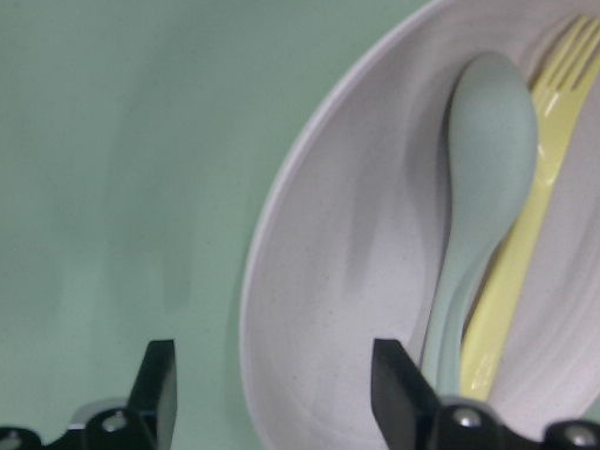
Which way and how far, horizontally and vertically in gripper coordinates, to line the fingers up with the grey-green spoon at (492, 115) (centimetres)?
7.0 centimetres to the right, 7.3 centimetres up

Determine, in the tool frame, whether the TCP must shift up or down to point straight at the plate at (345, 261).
up

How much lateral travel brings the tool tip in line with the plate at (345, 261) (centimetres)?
2.5 centimetres to the right

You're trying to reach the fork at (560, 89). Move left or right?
right

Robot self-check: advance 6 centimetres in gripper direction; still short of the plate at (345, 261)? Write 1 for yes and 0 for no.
0

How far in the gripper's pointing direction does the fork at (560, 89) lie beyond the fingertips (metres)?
0.053 metres

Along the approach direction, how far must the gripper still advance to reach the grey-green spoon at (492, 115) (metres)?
0.034 metres

